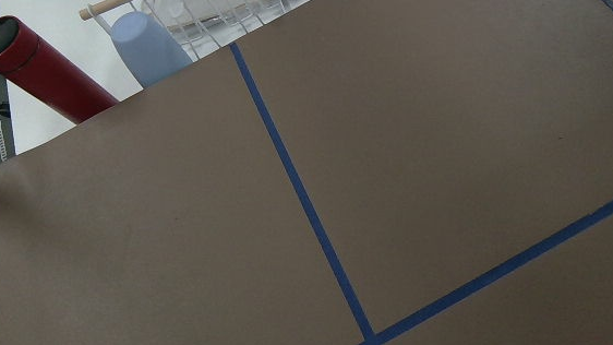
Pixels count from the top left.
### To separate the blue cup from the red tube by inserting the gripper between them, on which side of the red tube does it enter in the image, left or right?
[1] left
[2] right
[2] right

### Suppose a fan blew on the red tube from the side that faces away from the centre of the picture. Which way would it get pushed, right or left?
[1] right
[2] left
[1] right

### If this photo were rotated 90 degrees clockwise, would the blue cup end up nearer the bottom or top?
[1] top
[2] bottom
[1] top

